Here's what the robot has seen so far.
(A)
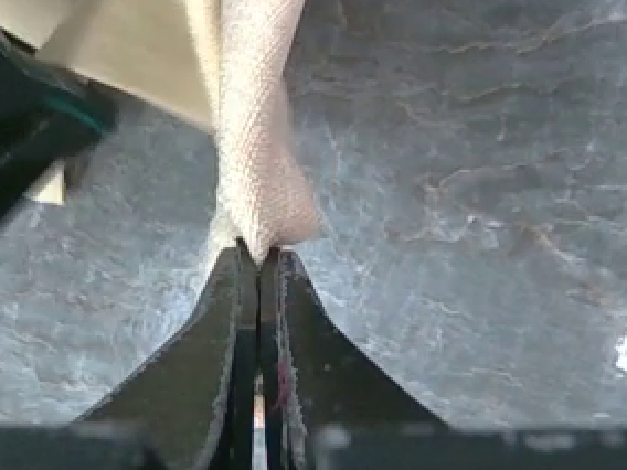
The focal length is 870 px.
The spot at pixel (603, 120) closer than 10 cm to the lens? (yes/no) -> No
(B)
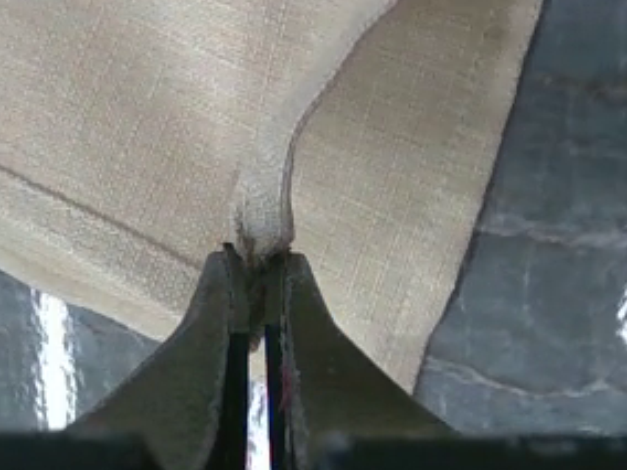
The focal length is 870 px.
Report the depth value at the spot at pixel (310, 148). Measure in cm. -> ~18.3 cm
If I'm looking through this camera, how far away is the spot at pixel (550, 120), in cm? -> ~17.0 cm
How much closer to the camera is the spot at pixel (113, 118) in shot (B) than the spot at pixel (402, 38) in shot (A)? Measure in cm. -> 9.2 cm
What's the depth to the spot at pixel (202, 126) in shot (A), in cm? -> ~31.2 cm
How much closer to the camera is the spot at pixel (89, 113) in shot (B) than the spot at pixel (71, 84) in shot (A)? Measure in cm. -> 4.8 cm
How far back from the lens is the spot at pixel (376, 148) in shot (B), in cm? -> ~18.0 cm
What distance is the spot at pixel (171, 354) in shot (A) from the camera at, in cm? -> ~9.9 cm
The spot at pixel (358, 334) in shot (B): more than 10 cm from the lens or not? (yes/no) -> Yes
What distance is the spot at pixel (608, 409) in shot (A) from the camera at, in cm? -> ~28.0 cm
